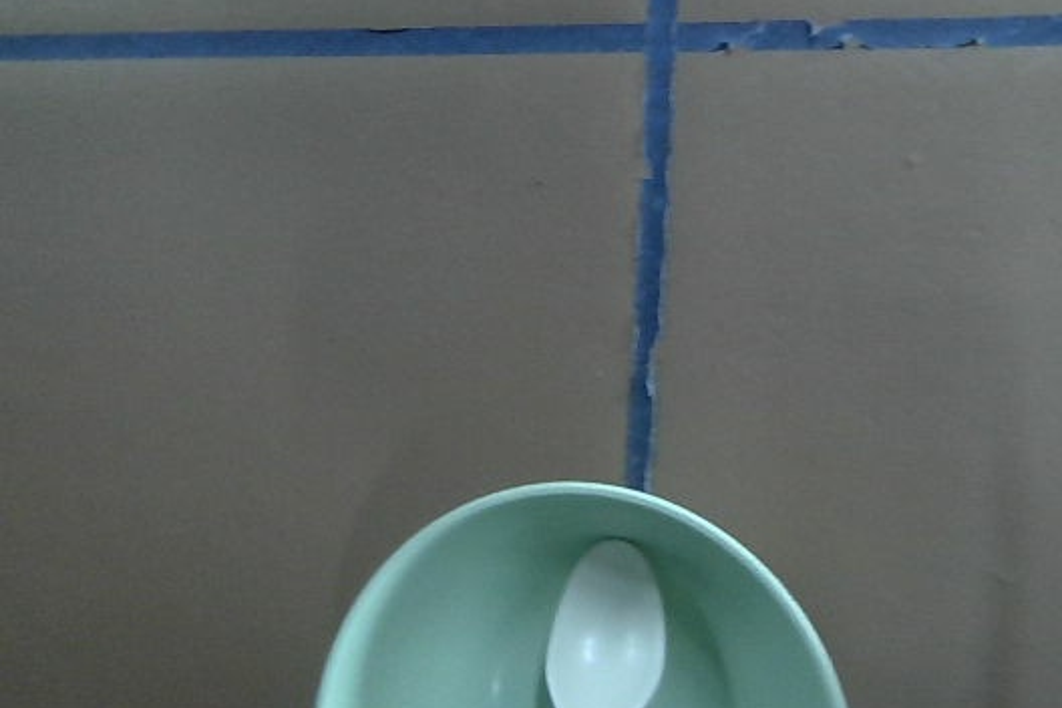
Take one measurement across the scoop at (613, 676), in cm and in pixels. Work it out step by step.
Real size ≈ 3.3 cm
Edges: (546, 676), (660, 676)
Size in pixels = 660 - 546 = 114 px
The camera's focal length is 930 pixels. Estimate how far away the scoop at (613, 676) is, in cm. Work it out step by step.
Distance = focal length * real size / size in pixels = 930 * 3.3 / 114 = 26.9 cm
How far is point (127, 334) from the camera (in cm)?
32.5
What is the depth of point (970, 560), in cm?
27.4
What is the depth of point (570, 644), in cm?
26.8
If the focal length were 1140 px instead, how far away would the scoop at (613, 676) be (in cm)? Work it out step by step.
Distance = focal length * real size / size in pixels = 1140 * 3.3 / 114 = 33.0 cm
